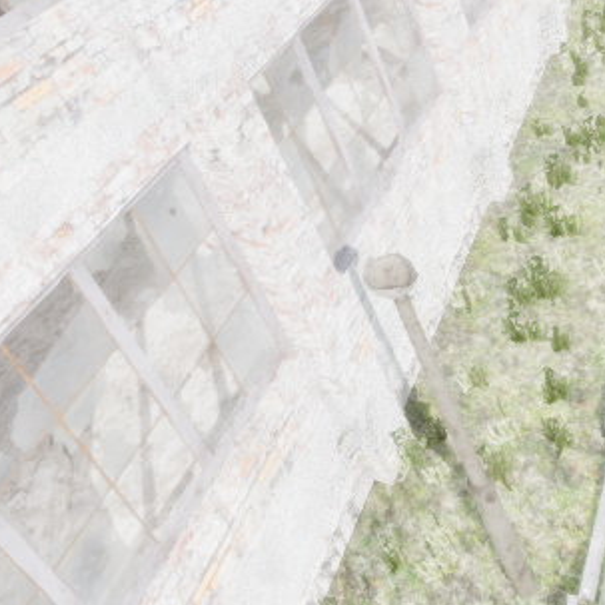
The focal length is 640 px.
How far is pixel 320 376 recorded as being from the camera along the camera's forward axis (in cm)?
610

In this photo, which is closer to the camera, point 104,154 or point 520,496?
point 104,154

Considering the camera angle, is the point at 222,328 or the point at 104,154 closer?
the point at 104,154

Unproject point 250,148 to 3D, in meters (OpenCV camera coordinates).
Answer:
(-0.40, -1.19, 4.79)

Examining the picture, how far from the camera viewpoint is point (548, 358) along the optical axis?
7356mm

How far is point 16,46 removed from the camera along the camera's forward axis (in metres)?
3.28

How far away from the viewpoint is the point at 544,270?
7.86 meters

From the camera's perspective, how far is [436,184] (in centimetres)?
807

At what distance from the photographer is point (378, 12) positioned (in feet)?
45.7

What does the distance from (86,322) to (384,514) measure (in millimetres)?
4591

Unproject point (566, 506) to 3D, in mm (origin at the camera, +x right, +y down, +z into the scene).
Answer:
(2140, 1605, 6257)

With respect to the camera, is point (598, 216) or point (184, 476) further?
point (598, 216)

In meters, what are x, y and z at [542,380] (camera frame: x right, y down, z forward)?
(2.34, 0.68, 7.20)

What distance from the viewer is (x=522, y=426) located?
22.2ft

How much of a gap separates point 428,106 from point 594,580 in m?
5.11

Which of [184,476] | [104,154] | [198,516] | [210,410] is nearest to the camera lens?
[104,154]

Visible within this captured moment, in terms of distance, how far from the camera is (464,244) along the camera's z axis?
8.83m

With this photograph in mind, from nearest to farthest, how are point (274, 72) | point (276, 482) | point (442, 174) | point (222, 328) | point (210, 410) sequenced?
point (276, 482) < point (210, 410) < point (222, 328) < point (442, 174) < point (274, 72)

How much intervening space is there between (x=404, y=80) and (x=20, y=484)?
8338 millimetres

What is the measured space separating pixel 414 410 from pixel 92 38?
5262mm

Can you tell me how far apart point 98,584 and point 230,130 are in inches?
156

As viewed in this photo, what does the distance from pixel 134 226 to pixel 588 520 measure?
736 cm

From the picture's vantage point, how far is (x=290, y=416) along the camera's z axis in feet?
19.0
